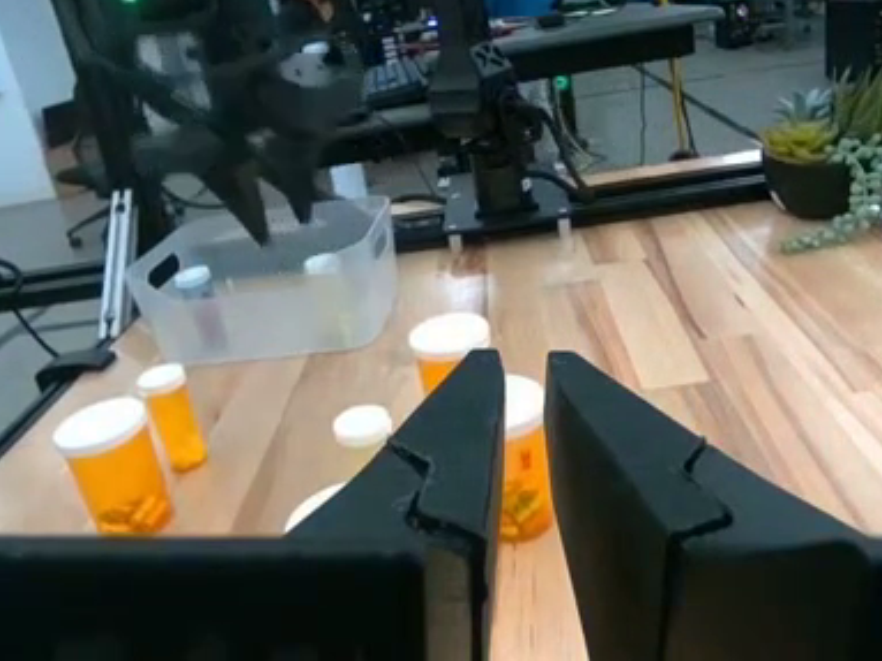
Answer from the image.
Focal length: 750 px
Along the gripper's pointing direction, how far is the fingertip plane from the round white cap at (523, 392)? 20.9cm
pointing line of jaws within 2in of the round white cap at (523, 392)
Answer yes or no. no
